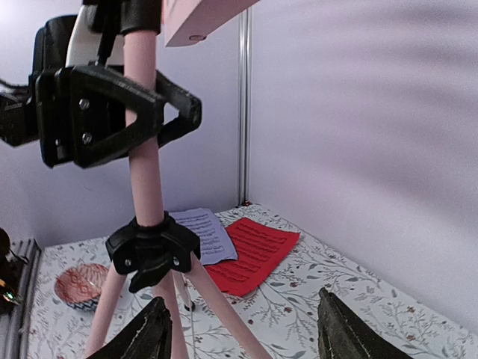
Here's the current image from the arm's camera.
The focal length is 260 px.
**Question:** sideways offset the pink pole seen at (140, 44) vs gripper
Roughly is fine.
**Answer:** 2 in to the left.

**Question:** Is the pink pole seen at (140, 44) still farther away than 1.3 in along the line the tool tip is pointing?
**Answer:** Yes.

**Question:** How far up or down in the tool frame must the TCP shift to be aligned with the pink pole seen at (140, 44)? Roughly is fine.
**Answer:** 4 in up.

